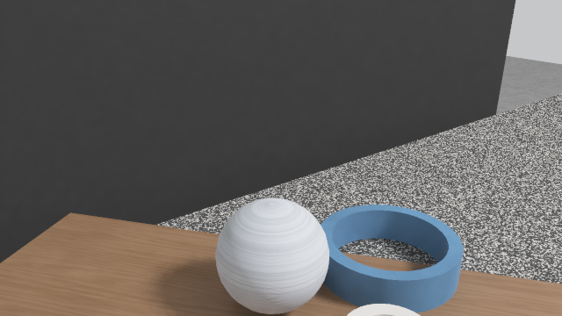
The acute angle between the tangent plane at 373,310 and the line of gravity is 89°.
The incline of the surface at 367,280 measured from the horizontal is 89°.
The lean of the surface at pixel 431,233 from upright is 0°.
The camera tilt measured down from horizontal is 22°.
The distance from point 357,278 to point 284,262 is 6 centimeters.
